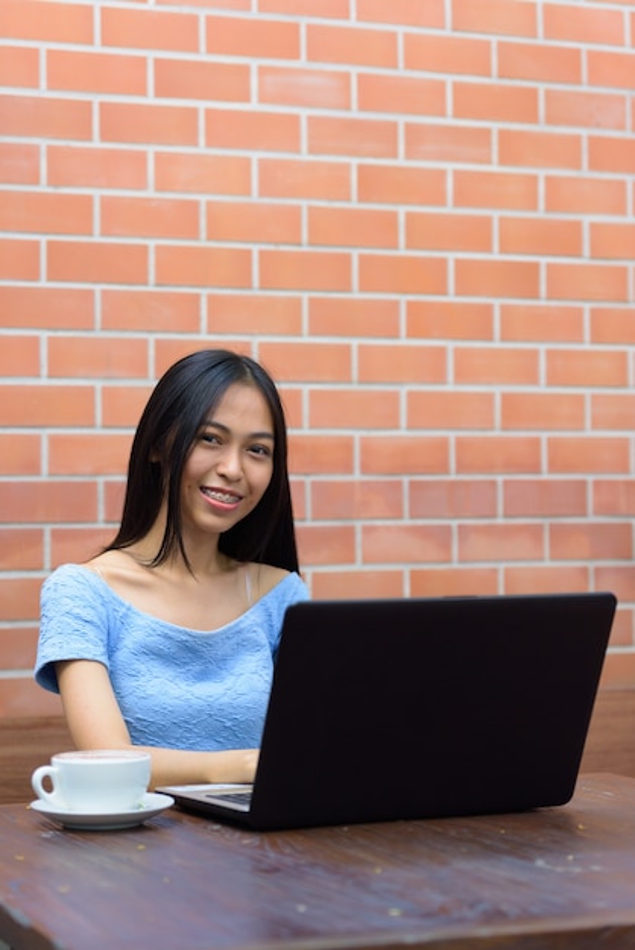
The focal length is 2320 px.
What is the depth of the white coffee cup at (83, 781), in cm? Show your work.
Opposite edges: (30, 781), (150, 781)
True span ≈ 12.3 cm
Span in the image = 150 - 30 = 120 px
Depth = focal length · true span / span in the image = 2320 · 12.3 / 120 = 237.8 cm
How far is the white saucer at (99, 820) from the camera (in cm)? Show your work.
Opposite edges: (32, 809), (173, 801)
True span ≈ 14.6 cm
Span in the image = √((173 - 32)² + (809 - 801)²) = 141 px
Depth = focal length · true span / span in the image = 2320 · 14.6 / 141 = 240.2 cm
